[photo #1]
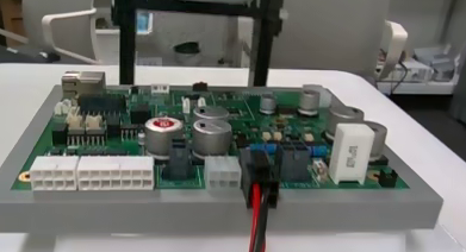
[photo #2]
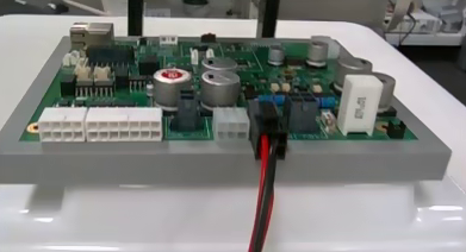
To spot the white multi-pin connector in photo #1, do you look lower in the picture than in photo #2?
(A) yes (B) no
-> A
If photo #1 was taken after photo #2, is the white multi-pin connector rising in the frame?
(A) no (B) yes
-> A
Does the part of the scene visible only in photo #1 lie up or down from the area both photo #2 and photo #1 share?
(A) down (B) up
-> B
